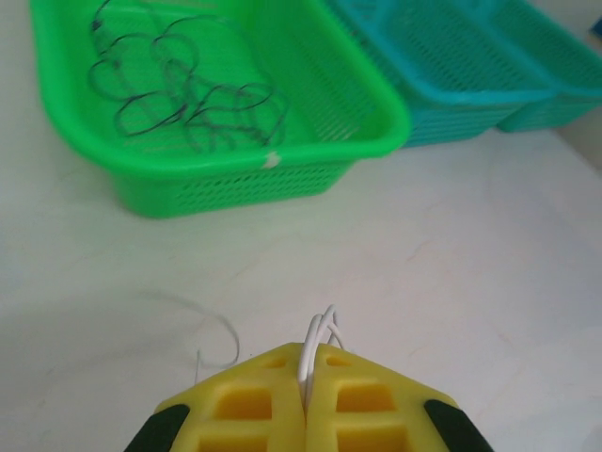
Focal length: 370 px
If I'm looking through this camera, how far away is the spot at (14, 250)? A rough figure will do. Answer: approx. 24 cm
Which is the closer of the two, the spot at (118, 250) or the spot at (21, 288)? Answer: the spot at (21, 288)
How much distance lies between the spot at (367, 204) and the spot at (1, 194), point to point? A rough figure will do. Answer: approx. 30 cm
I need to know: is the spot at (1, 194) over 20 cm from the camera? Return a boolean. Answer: true
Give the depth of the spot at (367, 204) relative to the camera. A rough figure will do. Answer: approx. 38 cm
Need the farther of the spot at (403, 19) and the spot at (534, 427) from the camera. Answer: the spot at (403, 19)
